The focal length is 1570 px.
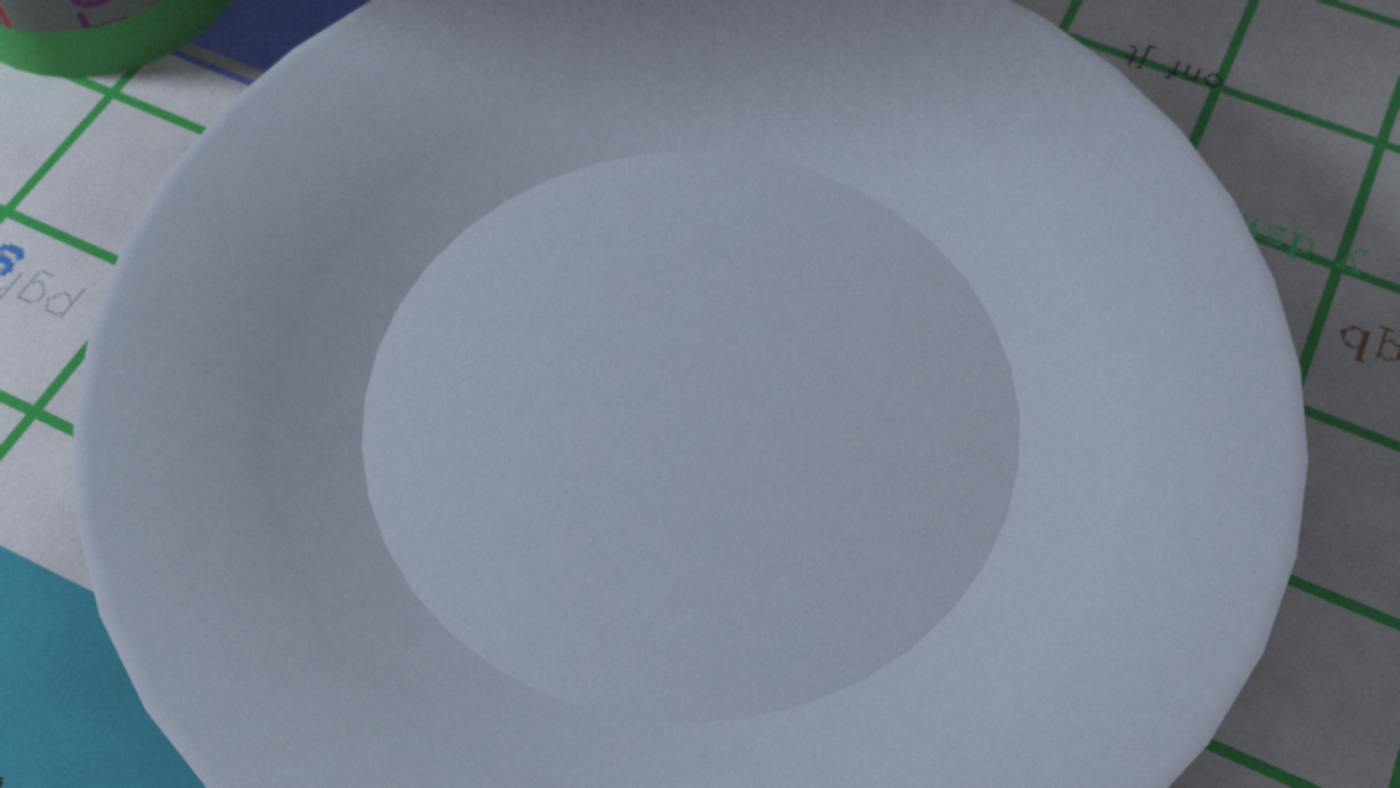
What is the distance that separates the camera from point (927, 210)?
33.5 cm

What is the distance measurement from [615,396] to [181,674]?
9.8 cm

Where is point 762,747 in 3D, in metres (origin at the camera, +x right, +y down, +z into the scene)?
(0.011, 0.062, 0.274)

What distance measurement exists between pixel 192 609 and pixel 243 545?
17 mm

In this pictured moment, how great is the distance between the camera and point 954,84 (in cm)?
34.0

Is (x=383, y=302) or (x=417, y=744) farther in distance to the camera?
(x=383, y=302)

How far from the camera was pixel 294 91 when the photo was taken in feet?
1.082

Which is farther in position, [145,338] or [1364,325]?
[1364,325]

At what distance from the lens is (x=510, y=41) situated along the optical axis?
345 millimetres

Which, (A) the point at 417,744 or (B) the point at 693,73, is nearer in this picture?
(A) the point at 417,744

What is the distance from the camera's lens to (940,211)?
33.4 centimetres

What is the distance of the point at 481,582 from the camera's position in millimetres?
293

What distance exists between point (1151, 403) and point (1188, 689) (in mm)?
62

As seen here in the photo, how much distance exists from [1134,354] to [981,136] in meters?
0.061

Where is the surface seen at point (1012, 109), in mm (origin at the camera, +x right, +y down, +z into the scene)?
(67, -61, 335)

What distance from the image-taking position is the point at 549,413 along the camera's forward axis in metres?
0.311

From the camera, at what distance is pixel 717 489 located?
30.3cm
